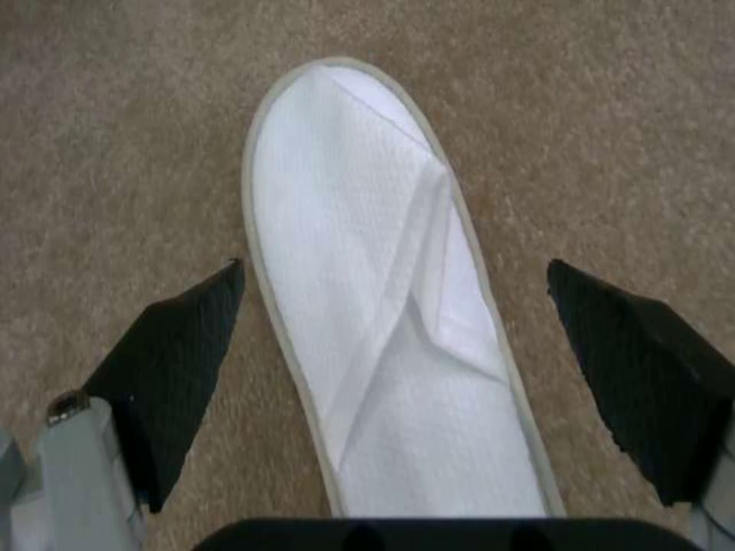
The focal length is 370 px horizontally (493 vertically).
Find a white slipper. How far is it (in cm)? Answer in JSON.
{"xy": [409, 446], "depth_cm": 17.6}
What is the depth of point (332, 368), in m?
0.188
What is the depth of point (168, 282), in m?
0.219
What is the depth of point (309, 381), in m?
0.192
